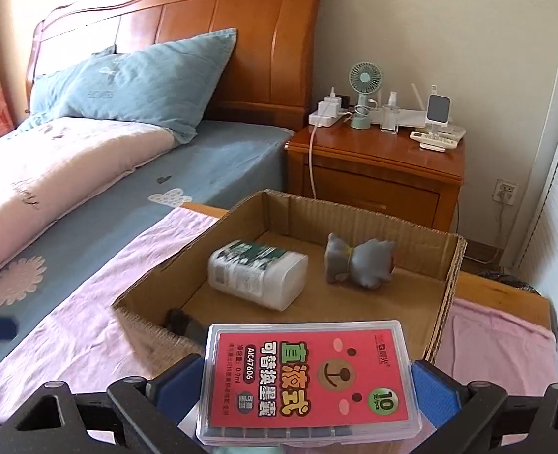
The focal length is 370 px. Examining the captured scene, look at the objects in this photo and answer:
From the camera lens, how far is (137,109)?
1.025 metres

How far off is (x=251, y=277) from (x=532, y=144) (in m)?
1.150

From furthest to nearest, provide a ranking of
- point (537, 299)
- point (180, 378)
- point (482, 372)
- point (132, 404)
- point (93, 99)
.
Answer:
1. point (93, 99)
2. point (537, 299)
3. point (482, 372)
4. point (180, 378)
5. point (132, 404)

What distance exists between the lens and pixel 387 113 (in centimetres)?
103.9

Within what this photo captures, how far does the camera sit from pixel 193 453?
0.058 m

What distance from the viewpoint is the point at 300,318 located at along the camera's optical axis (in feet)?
1.119

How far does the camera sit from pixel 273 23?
103.6cm

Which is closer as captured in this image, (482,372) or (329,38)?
(482,372)

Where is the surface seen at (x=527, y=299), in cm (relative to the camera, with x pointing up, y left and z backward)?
(-8.1, -30.5, -36.9)

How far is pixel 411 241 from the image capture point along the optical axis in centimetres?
38.6

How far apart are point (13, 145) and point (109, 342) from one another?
94.0 centimetres

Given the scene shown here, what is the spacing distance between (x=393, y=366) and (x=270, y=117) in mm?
1108

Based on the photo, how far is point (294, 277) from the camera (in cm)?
34.2

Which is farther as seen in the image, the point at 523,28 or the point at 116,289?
the point at 523,28

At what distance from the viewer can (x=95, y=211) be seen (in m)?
0.746

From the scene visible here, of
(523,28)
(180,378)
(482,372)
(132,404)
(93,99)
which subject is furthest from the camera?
(93,99)

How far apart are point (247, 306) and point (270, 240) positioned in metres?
0.125

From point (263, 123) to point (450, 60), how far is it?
0.648 meters

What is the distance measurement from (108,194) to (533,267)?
1261mm

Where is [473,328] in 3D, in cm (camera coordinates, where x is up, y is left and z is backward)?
(-10.3, -20.5, -33.7)

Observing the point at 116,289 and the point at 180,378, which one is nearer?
the point at 180,378

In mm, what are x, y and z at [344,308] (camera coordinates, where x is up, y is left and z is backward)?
(-81, -65, -353)

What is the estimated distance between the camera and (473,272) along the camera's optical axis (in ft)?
4.094
